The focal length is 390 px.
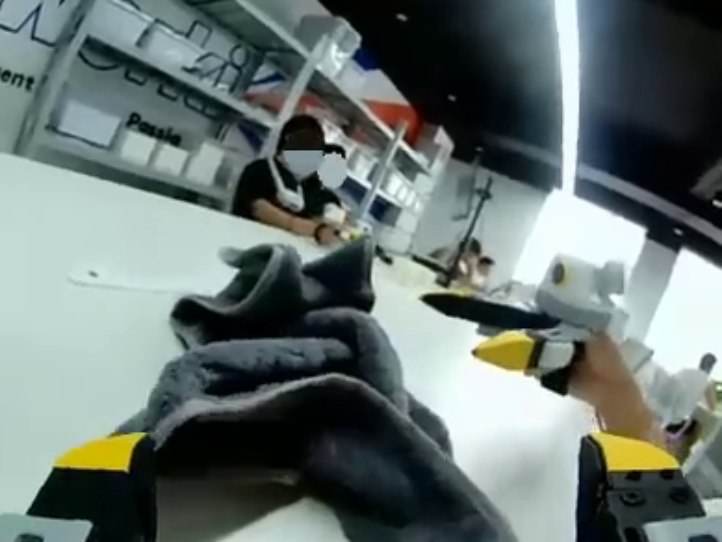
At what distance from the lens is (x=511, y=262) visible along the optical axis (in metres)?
5.915

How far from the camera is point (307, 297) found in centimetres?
30.2

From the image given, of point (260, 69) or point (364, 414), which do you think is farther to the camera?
point (260, 69)

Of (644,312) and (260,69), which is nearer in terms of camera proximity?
(260,69)

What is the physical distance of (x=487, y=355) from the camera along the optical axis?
0.862 feet

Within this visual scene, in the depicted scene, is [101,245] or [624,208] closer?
[101,245]

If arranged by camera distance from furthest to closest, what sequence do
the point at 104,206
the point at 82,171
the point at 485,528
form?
the point at 82,171
the point at 104,206
the point at 485,528

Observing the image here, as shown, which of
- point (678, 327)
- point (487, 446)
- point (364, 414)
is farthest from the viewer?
point (678, 327)

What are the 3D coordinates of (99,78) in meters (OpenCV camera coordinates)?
(-1.610, -1.176, 1.810)

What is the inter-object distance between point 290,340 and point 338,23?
2.944 meters

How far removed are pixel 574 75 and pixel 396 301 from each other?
99.13 inches

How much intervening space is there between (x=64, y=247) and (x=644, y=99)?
396.0 centimetres

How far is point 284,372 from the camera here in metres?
0.207

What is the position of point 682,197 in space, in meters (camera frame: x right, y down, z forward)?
(4.210, -0.959, 3.826)

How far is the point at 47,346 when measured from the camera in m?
0.194

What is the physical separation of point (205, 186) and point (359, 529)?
2.500 m

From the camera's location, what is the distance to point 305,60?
2470mm

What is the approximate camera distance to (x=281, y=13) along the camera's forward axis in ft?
8.759

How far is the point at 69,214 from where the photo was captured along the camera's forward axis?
444 mm

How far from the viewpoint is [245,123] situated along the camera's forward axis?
9.529 feet

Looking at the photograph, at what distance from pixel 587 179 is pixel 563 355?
221.29 inches

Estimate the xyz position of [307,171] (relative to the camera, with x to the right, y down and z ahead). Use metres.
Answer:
(-0.245, -0.452, 1.745)

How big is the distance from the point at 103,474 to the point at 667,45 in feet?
10.790
